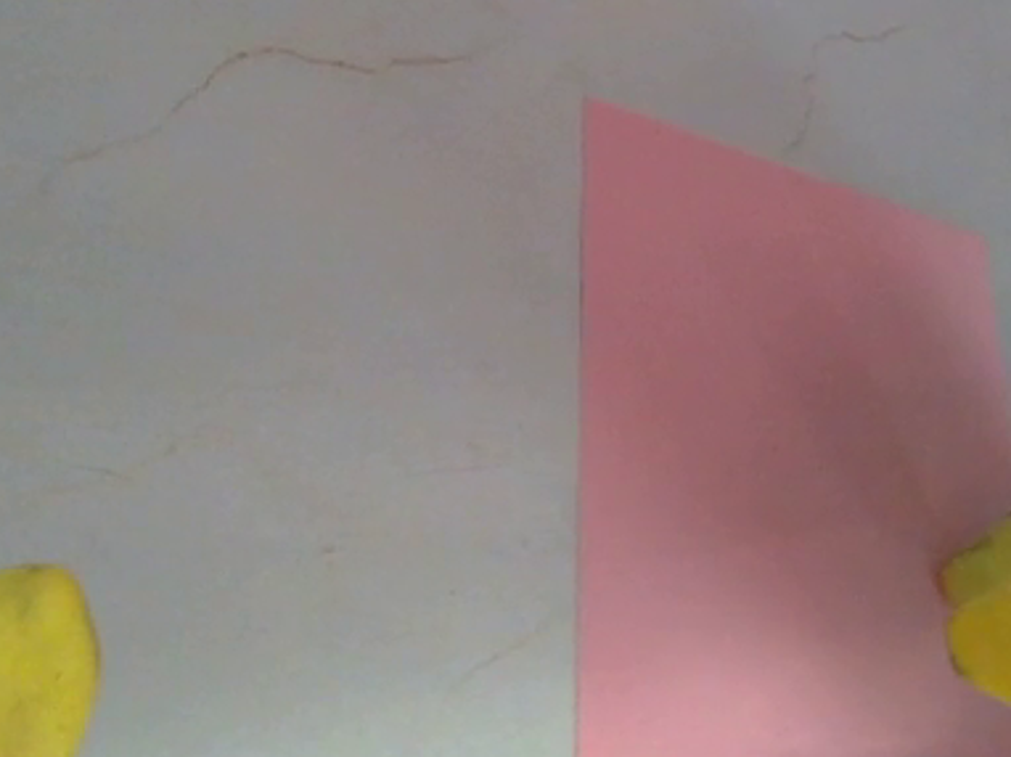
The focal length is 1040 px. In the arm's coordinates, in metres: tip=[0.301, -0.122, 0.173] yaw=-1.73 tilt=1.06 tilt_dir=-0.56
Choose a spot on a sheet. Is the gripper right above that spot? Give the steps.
Sheet: at (792, 469)
Spot straight below the gripper: (173, 707)
Gap right in the image ≈ 0.176 m
Gap up in the image ≈ 0.072 m
Image right, in the arm's axes = (cos(yaw), sin(yaw)) = (cos(-1.73), sin(-1.73)) = (-0.159, -0.987)
Image up, in the arm's axes = (-sin(yaw), cos(yaw)) = (0.987, -0.159)
Move = gap right * image right + gap up * image up = 0.176 * (-0.159, -0.987) + 0.072 * (0.987, -0.159) = (0.043, -0.185) m
Goal = tip + move = (0.301, -0.122) + (0.043, -0.185) = (0.344, -0.307) m
Distance to move = sqrt(0.043^2 + (-0.185)^2) = 0.190 m
Lined up (within 0.02 m)? 0.190 >= 0.02, so no
